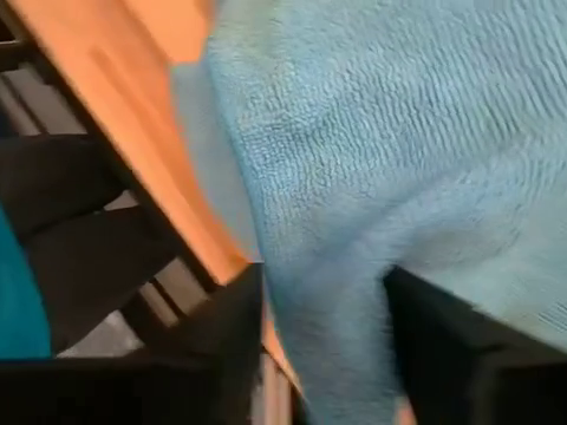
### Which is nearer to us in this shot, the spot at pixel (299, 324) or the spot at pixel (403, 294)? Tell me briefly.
That would be the spot at pixel (403, 294).

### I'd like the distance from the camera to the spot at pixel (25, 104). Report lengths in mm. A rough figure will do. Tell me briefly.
Maybe 1876 mm.

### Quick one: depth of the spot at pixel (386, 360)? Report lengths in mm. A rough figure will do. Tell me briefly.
About 99 mm from the camera.

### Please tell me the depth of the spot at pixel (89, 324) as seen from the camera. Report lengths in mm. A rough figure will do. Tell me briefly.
Close to 649 mm.

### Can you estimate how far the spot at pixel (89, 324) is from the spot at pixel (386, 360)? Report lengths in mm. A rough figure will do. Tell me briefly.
Around 672 mm.

